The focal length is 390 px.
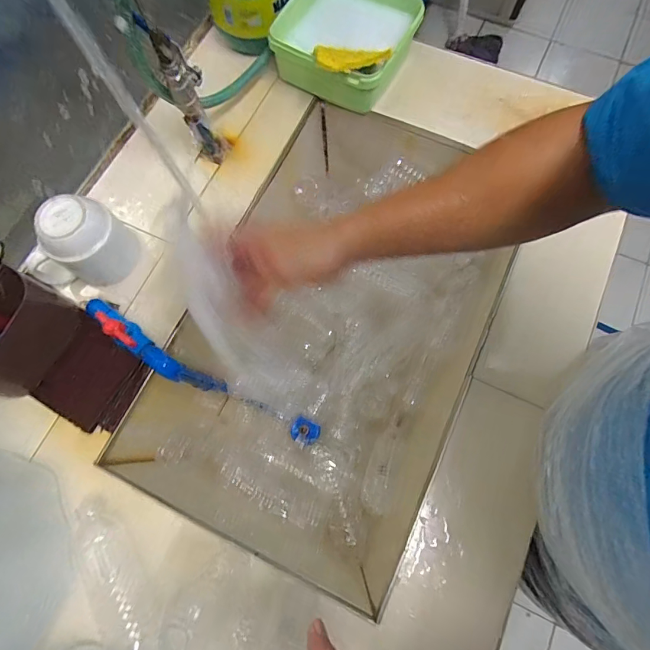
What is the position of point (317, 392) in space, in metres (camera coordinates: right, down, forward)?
(-0.014, 0.127, 0.745)

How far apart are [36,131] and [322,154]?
0.512 m

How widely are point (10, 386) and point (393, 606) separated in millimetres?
555

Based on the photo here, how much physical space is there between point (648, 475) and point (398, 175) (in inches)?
23.70

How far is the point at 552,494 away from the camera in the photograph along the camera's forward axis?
0.356 meters

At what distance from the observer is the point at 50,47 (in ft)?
1.626

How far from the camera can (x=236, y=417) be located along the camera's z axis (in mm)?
849

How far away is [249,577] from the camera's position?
457 millimetres

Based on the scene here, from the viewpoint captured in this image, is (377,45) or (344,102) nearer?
(344,102)

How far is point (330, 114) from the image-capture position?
72.0 cm

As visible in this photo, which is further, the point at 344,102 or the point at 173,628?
the point at 344,102

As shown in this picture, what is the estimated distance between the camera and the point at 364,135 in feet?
2.410

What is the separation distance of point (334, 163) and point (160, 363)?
1.940 ft

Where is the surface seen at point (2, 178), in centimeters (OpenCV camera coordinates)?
(-41.7, -18.9, 50.8)

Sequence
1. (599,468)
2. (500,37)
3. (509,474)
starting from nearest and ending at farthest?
(599,468), (509,474), (500,37)

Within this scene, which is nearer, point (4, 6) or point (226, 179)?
point (4, 6)

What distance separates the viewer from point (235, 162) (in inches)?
26.35

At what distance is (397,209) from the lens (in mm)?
348

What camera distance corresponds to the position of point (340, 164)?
0.863m

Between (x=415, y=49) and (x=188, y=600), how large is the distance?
0.888 m

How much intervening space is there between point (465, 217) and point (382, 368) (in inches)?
15.84

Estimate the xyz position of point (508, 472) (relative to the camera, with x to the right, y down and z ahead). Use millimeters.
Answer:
(242, 194, 519)

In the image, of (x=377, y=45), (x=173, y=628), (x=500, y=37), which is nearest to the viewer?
(x=173, y=628)
